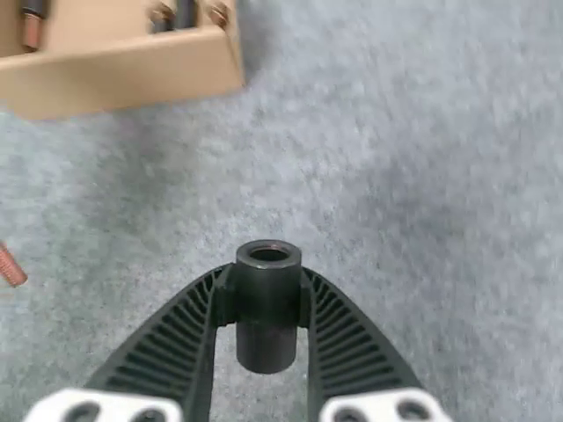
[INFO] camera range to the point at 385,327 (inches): 10
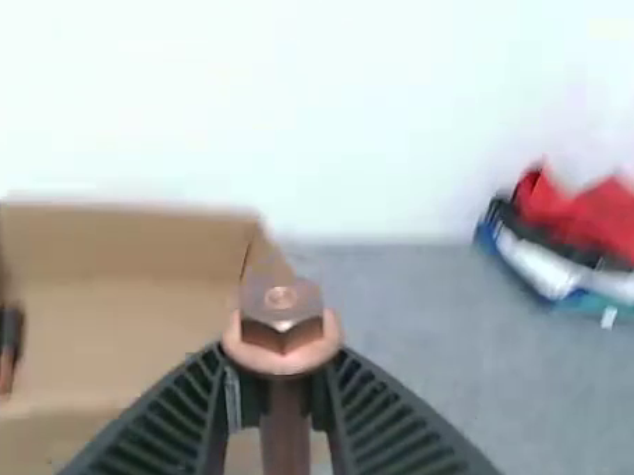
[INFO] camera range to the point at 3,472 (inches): 11
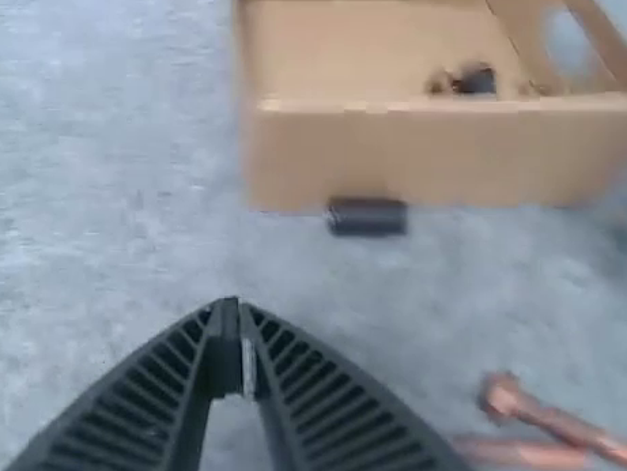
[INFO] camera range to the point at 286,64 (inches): 14
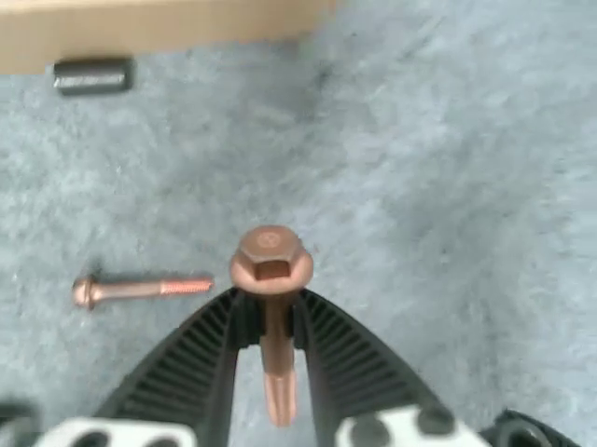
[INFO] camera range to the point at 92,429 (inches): 3
